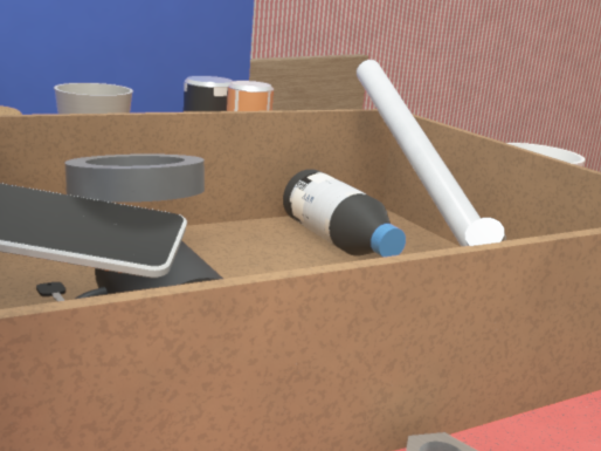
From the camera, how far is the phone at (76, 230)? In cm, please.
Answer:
47.4 cm
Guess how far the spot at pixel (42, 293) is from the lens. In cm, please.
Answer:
56.6 cm
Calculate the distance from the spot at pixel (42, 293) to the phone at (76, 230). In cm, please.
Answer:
11.8 cm
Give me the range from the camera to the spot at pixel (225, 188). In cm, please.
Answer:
76.3 cm
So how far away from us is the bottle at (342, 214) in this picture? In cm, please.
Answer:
69.0 cm
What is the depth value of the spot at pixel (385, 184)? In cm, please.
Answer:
87.0 cm
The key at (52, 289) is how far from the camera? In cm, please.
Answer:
57.3 cm
